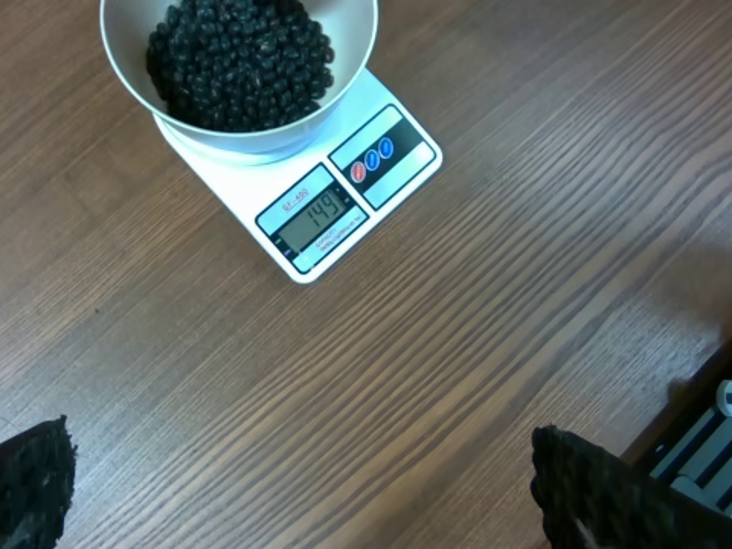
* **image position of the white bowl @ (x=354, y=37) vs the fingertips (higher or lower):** higher
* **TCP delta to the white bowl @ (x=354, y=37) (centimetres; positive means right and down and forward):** [+2.6, -7.0, +29.4]
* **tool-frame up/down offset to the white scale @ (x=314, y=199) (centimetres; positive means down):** +3.8
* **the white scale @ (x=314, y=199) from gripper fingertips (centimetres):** 28.3
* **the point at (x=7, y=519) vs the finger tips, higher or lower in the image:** lower
